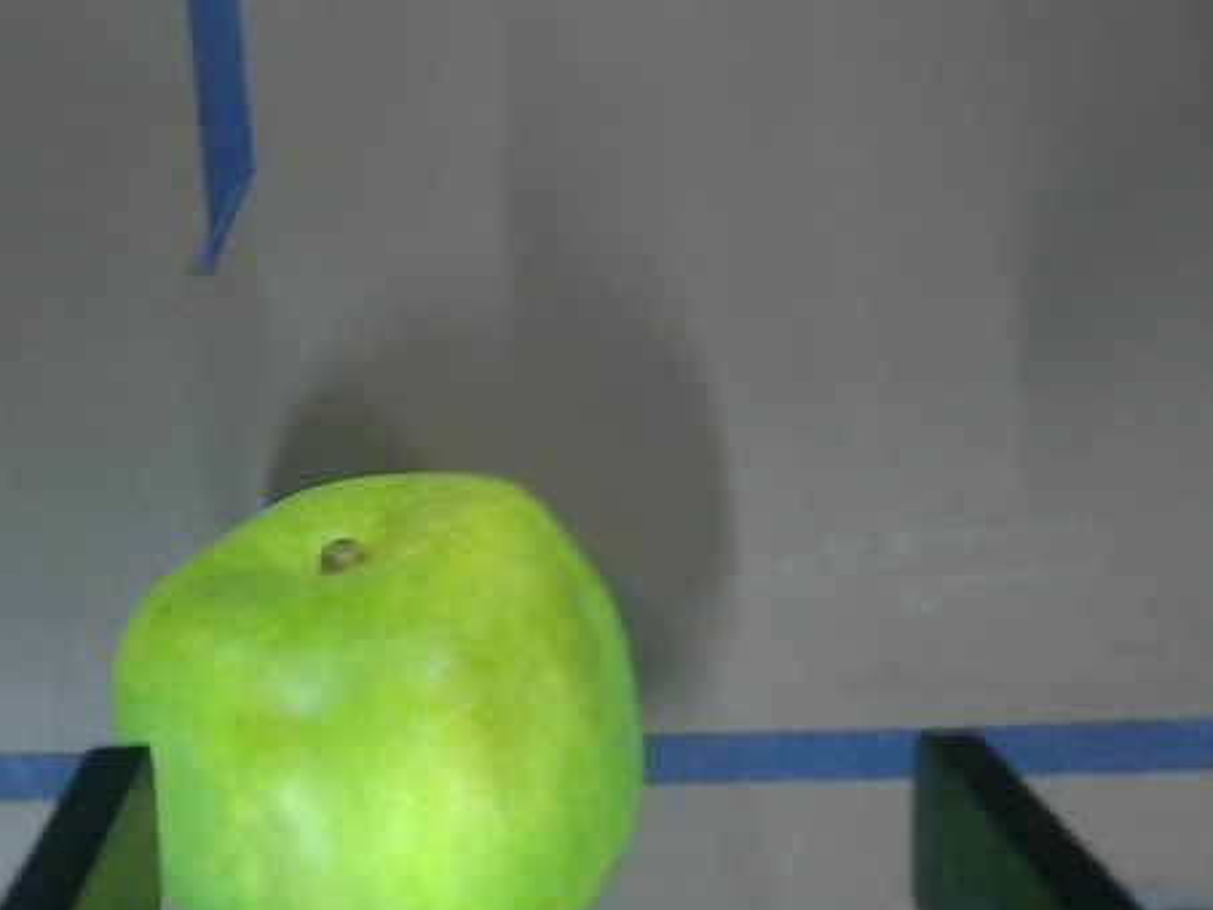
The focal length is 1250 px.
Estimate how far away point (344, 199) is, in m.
0.23
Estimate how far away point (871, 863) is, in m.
0.23
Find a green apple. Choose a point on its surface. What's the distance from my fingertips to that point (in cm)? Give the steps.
Where the fingertips would meet: pixel (525, 766), depth: about 16.0 cm
Green apple: pixel (378, 691), depth: about 17.8 cm
Forward = object depth - fingertip depth = 17.8 - 16.0 = 1.8 cm
Right of the fingertips: about -2.0 cm
Down from the fingertips: about -0.4 cm
Straight-line distance = sqrt(forward^2 + right^2 + down^2) = sqrt(1.8^2 + (-2.0)^2 + (-0.4)^2) = 2.7 cm
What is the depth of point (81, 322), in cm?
24.2
